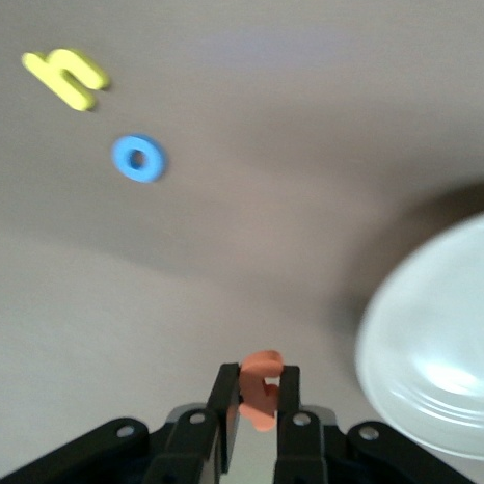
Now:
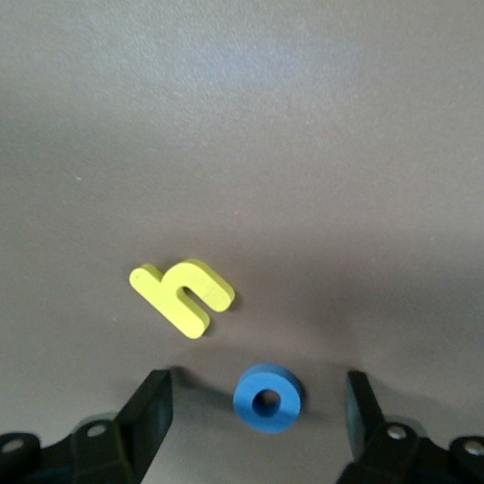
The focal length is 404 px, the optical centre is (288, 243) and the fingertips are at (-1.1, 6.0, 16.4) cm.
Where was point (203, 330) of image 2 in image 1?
[85, 104]
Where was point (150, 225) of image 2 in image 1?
[35, 20]
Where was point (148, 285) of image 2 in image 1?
[36, 65]
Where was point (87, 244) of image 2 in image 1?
out of view
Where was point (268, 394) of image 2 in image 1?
[138, 154]
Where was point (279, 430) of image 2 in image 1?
[148, 179]
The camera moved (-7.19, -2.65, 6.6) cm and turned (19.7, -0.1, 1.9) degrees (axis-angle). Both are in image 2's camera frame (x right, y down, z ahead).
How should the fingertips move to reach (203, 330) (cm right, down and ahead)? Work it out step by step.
Same point in image 1: (85, 104)
Lens distortion: small
Corrected for the turn = (85, 104) rotated by (-19.7, 0.1, -1.9) degrees = (94, 254)
Disparity in x = 94 - 203 = -109 px
Pixels from centre = 94 - 288 = -194 px
Depth = (focal length * move right - pixels from centre * move ahead) / disparity = (404 * (-7.19) - (-194) * 6.6) / (-109) = (-2904.76 - (-1280.4)) / (-109) = -1624.36 / (-109) = 14.9 cm
Right of the camera = (x - centre x) * depth / focal length = (203 - 288) * 14.9 / 404 = -3.1 cm
Down from the camera = (y - centre y) * depth / focal length = (330 - 243) * 14.9 / 404 = 3.2 cm
From the fingertips = (right, down, depth) - fingertips = (-3.1, 3.2, 14.9) - (-1.1, 6.0, 16.4) = (-2.0, -2.8, -1.5) cm
Would the fingertips close on that exact spot? no
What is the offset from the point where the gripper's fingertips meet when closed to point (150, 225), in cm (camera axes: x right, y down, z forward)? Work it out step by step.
Same point in image 1: (35, 20)
Lens distortion: small
Corrected for the turn = (35, 20) rotated by (-19.7, 0.1, -1.9) degrees = (60, 185)
Disparity in x = 60 - 150 = -90 px
Pixels from centre = 60 - 288 = -228 px
Depth = (focal length * move right - pixels from centre * move ahead) / disparity = (404 * (-7.19) - (-228) * 6.6) / (-90) = (-2904.76 - (-1504.8)) / (-90) = -1399.96 / (-90) = 15.6 cm
Right of the camera = (x - centre x) * depth / focal length = (150 - 288) * 15.6 / 404 = -5.3 cm
Down from the camera = (y - centre y) * depth / focal length = (225 - 243) * 15.6 / 404 = -0.7 cm
From the fingertips = (right, down, depth) - fingertips = (-5.3, -0.7, 15.6) - (-1.1, 6.0, 16.4) = (-4.2, -6.7, -0.8) cm
Would the fingertips close on that exact spot? no
